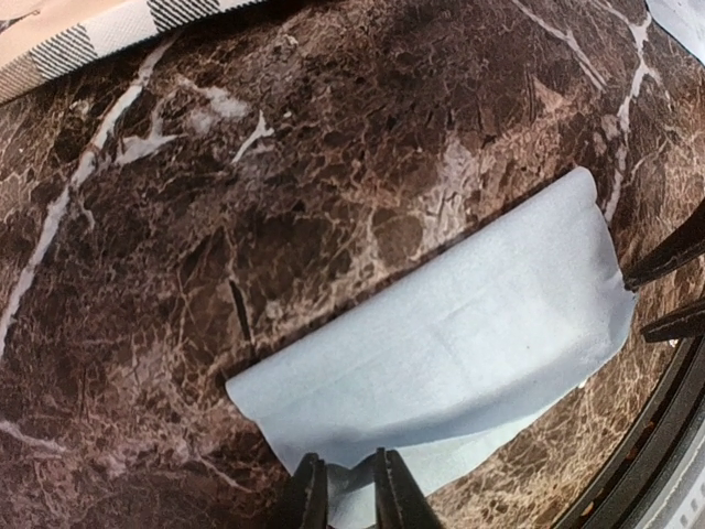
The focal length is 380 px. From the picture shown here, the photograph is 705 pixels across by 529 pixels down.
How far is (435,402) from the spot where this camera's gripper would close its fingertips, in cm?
3.1

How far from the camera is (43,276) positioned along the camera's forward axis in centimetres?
9.4

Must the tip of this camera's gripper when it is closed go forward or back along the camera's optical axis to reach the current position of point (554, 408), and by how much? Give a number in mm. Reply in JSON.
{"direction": "forward", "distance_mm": 20}

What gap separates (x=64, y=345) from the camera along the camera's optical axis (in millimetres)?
93

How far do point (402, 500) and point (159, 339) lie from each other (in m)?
0.077

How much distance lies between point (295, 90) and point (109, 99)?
6.2cm

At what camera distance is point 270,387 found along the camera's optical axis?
3.92 inches

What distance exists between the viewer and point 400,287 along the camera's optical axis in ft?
0.348

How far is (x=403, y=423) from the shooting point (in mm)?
103

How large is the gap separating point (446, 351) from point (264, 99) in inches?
3.65

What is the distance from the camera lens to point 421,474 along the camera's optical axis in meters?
0.104

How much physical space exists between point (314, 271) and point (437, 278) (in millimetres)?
35

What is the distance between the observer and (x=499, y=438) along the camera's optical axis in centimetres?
10.8

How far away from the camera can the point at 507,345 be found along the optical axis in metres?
0.109

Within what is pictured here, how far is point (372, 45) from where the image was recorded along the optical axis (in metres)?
0.112

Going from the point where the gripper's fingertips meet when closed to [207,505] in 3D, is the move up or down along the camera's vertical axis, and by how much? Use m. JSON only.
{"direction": "down", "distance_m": 0.020}

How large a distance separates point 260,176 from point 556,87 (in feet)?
0.386

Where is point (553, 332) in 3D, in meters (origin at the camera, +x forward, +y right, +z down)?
(0.112, 0.071, 0.022)

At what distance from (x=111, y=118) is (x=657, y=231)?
0.703 feet

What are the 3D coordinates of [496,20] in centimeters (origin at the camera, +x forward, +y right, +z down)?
(12.0, 6.1, -9.7)

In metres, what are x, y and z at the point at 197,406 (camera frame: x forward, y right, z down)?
(0.098, -0.042, 0.040)

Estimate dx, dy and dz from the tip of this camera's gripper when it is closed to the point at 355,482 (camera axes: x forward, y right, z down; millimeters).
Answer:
(8, 1, 10)
